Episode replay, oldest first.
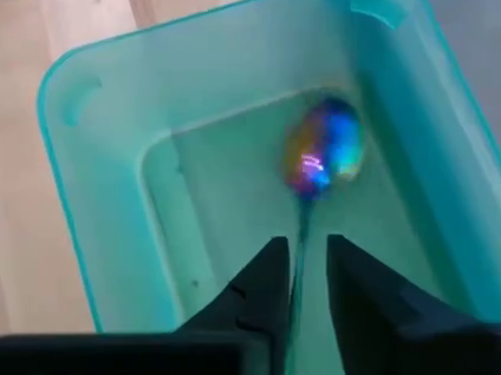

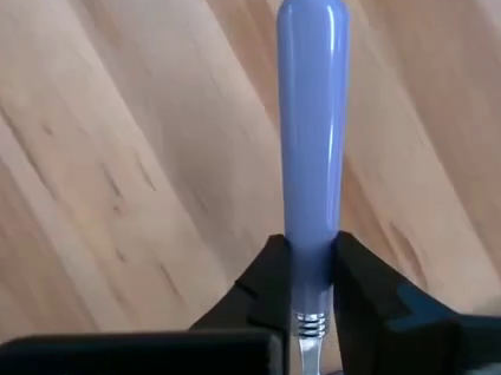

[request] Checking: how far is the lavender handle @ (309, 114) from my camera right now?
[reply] around 8.2 cm
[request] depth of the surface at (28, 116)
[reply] around 15.7 cm
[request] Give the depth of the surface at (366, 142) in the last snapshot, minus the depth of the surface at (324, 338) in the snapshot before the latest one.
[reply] -2.7 cm
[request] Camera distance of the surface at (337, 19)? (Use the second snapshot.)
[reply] around 7.4 cm
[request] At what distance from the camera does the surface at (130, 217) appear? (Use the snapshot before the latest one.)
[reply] around 16.2 cm
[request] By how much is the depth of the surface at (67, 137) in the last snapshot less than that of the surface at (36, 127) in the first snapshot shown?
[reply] 3.1 cm
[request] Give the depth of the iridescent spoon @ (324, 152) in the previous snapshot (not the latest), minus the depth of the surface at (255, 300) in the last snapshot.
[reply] 9.7 cm
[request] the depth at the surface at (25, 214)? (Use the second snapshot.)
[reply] around 16.4 cm
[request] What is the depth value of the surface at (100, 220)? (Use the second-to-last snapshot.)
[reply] around 13.2 cm
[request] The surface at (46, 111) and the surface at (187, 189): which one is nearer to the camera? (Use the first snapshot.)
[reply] the surface at (46, 111)
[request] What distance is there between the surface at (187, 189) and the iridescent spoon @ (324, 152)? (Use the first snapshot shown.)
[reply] around 6.4 cm
